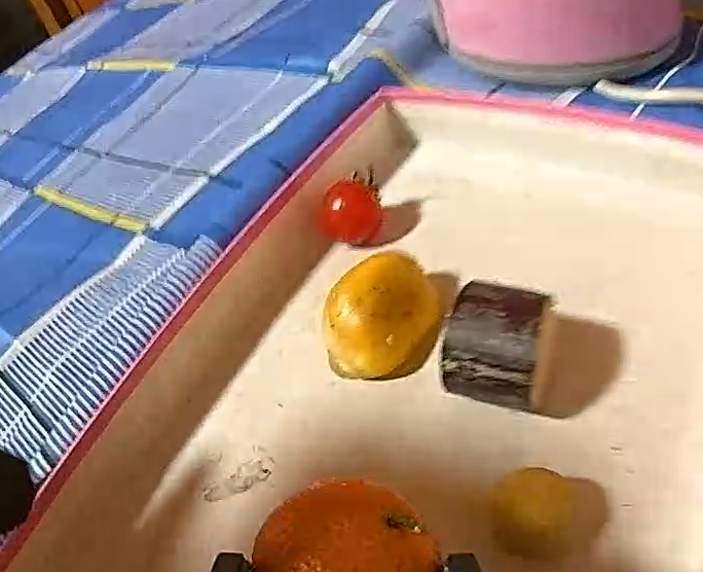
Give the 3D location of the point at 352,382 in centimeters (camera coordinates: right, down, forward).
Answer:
(0.0, 3.2, 21.2)

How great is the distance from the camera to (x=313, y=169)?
0.264 metres

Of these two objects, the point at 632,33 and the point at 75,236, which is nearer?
the point at 632,33

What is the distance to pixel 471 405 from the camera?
0.193 metres

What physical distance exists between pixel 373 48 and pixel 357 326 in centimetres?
23.2

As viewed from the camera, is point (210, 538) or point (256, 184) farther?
point (256, 184)

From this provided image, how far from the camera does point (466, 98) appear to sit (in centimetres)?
27.7

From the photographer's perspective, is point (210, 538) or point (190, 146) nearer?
point (210, 538)

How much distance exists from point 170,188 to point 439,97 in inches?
6.41

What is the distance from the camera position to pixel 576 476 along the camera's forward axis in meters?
0.166

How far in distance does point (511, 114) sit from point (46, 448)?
0.240 m

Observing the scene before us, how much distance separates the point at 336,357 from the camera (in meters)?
0.211

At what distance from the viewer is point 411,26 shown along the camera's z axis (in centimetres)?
37.5

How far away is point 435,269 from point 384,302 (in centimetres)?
4.3

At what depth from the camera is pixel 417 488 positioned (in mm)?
177

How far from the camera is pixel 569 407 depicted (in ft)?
0.597

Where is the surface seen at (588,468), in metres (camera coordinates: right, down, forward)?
(0.068, 0.050, 0.166)

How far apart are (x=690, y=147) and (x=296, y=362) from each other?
0.173 meters

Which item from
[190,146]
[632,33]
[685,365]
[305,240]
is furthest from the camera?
[190,146]

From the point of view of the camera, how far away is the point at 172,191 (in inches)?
13.81

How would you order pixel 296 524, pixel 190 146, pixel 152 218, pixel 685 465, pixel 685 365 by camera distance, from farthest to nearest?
pixel 190 146 > pixel 152 218 > pixel 685 365 > pixel 685 465 > pixel 296 524

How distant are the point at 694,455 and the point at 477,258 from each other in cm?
10.9

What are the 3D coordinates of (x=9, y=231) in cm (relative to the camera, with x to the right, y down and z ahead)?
(-23.3, -4.6, 39.2)
